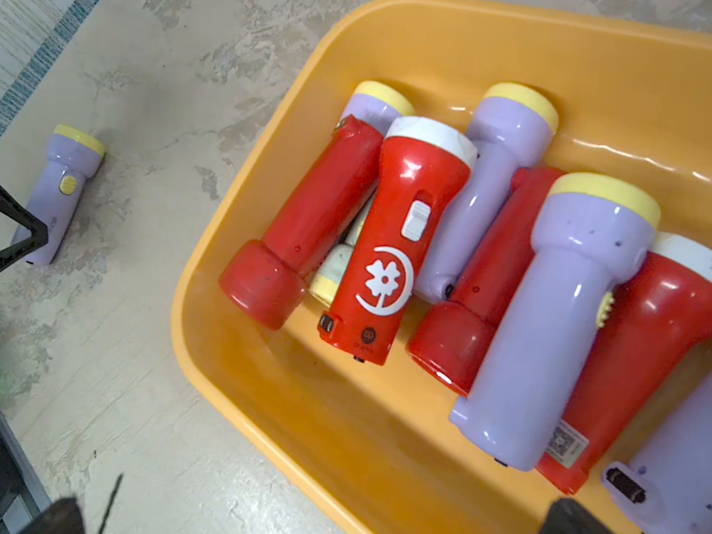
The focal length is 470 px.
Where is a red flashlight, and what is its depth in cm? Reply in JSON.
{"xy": [428, 158], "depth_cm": 23.4}
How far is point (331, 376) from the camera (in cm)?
30.3
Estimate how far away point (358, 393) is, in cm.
29.2
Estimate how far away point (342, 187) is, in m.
0.27
